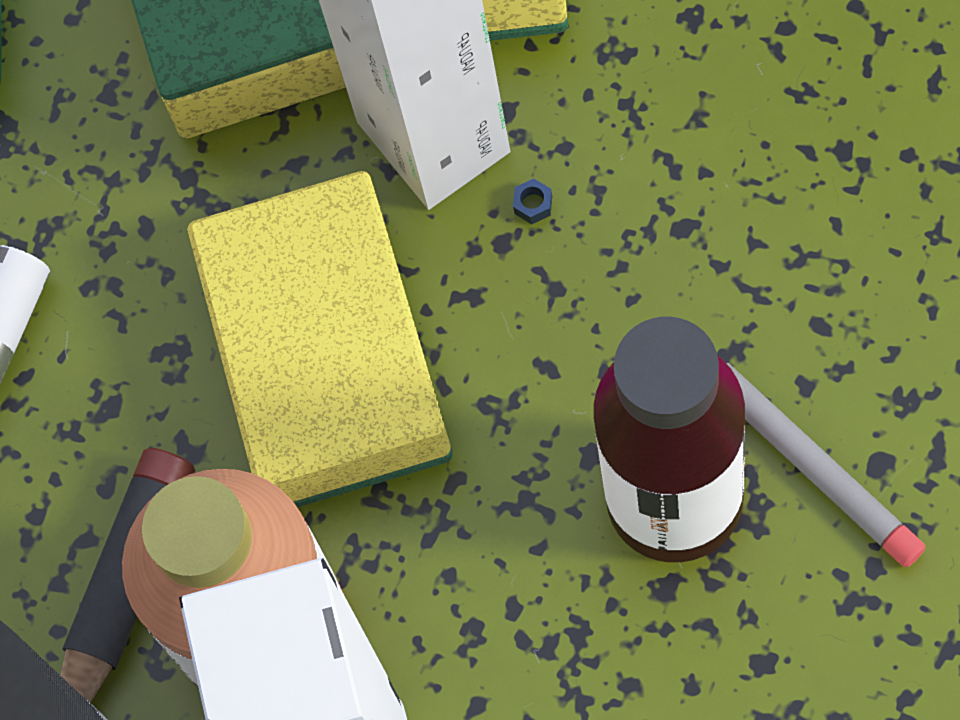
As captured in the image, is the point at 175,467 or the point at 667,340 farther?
the point at 175,467

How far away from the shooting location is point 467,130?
85.6cm

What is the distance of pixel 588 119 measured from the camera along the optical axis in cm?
89.4

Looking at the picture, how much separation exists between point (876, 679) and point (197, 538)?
0.233 metres

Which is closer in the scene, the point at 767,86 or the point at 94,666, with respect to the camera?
the point at 94,666

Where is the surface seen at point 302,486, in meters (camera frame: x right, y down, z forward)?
(-0.059, 0.042, 0.835)

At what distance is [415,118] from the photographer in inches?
32.43

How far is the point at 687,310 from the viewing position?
866 mm

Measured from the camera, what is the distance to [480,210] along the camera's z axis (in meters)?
0.886

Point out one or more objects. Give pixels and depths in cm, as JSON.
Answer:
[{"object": "marker", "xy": [105, 589], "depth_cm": 83.0}, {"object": "bottle", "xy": [671, 441], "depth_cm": 73.9}]

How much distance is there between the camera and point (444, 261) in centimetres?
88.0

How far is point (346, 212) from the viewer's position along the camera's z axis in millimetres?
855

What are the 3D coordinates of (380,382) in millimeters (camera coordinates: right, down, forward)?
(-33, 7, 832)

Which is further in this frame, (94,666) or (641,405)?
(94,666)

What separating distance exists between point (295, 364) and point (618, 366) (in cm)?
15.0

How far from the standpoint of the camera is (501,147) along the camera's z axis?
88.4cm

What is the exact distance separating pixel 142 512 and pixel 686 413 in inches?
6.75

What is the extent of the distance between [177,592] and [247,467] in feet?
0.403
